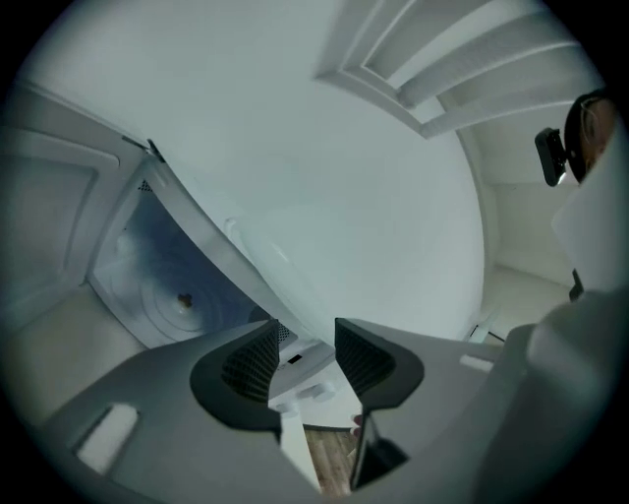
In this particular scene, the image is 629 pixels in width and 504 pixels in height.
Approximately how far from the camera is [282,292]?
167mm

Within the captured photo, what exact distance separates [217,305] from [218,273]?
92mm

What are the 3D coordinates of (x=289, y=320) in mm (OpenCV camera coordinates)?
(-31, 89, 177)

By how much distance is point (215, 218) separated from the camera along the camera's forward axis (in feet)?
0.420

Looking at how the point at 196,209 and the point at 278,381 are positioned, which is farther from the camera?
the point at 278,381

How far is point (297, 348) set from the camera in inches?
7.54

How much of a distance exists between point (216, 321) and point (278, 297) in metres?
0.245

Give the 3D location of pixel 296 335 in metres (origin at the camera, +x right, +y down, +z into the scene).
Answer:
(-0.025, 0.119, 0.192)

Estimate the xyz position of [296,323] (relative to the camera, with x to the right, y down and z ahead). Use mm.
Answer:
(-23, 94, 180)

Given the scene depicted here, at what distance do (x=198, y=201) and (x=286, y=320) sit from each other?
16.6 cm

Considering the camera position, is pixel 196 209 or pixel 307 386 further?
pixel 307 386

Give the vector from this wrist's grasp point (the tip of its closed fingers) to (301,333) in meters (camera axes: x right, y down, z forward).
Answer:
(-0.026, 0.059, 0.076)

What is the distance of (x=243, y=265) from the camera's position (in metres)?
0.147

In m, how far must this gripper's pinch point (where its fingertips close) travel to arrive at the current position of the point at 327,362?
0.125

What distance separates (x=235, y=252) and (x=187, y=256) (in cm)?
31.3

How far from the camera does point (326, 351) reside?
189 millimetres

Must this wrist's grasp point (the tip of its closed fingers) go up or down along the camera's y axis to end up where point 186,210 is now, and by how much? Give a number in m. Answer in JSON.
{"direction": "up", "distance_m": 0.093}

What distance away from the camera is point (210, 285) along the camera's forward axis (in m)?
0.341

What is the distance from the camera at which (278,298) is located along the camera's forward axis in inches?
6.52

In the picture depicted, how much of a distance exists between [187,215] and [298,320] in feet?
0.573

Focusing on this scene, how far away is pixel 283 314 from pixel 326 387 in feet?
0.504

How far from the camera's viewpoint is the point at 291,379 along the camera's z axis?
18.1 cm

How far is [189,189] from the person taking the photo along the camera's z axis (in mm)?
114

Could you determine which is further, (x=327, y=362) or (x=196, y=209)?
(x=327, y=362)
